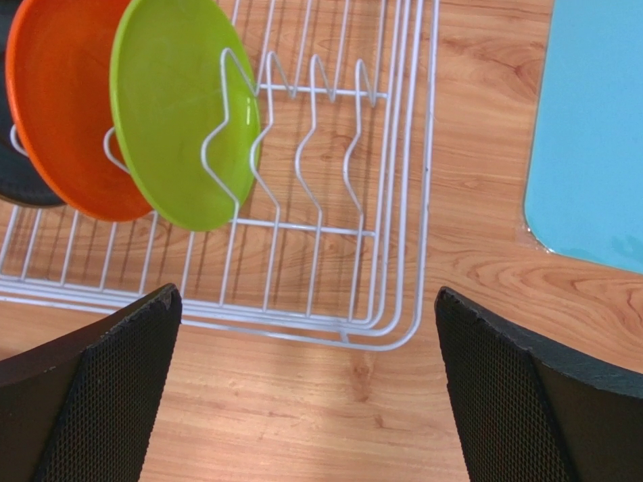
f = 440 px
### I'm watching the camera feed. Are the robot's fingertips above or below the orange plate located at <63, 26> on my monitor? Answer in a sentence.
The robot's fingertips appear below the orange plate located at <63, 26> in the picture.

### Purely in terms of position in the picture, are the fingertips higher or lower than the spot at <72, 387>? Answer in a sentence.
In the picture, the fingertips appear higher than the spot at <72, 387>.

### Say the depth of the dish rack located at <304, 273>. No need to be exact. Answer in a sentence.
The camera is 33 centimetres from the dish rack.

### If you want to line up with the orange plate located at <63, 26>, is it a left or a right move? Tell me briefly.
Going by the photo, left.

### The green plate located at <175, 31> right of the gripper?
no

